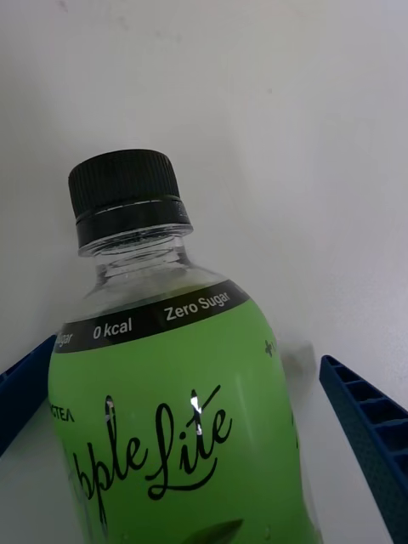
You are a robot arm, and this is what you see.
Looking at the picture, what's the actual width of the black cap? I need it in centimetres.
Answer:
3 cm
